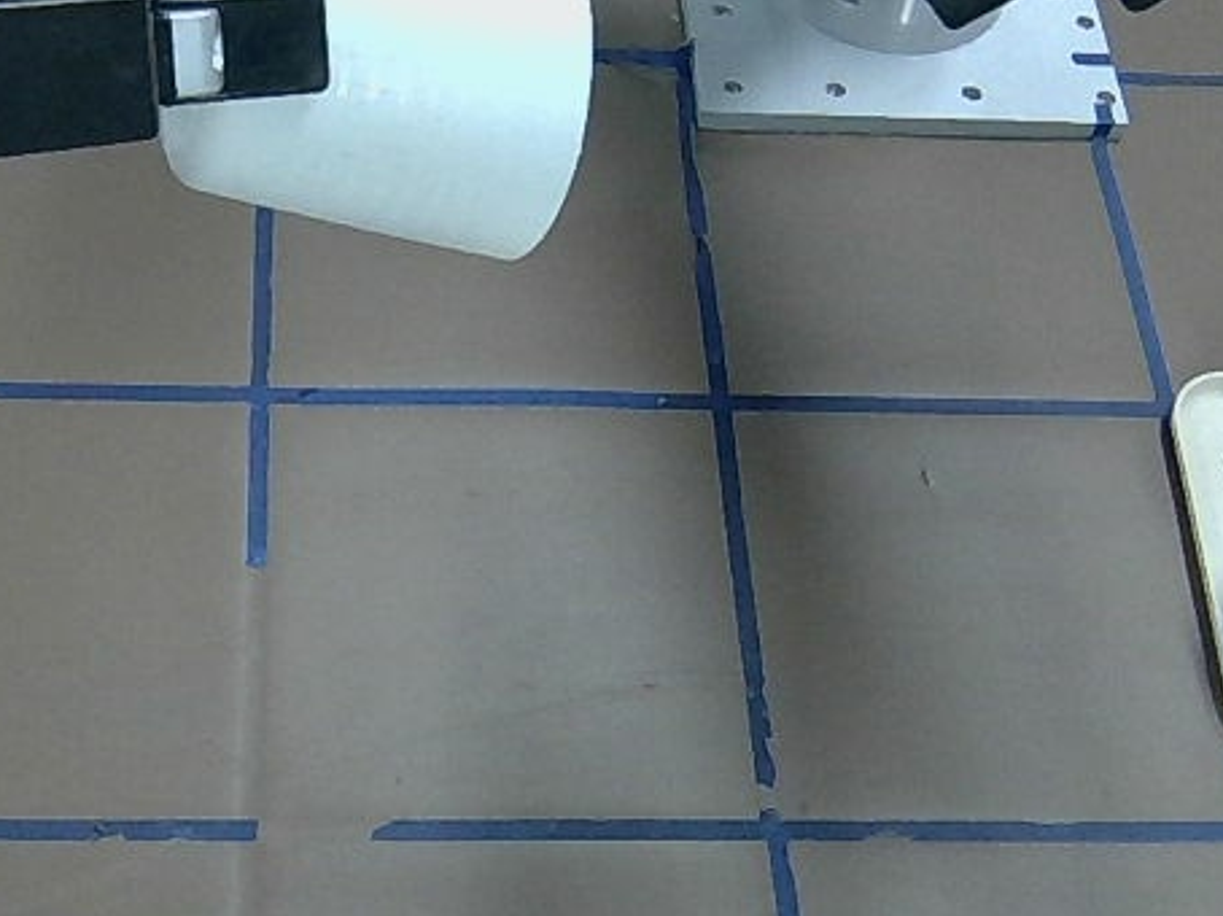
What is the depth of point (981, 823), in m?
0.867
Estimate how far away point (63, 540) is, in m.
0.923
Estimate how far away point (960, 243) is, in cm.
104.4
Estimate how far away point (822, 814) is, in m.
0.870
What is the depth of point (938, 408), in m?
0.986
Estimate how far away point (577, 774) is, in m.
0.871
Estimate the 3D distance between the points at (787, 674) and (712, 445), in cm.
13.3
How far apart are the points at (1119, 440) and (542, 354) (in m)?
0.305
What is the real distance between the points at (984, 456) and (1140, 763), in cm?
17.8
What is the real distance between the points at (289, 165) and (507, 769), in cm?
49.4
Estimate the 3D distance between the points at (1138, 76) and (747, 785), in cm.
53.0
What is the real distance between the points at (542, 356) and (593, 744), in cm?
22.5
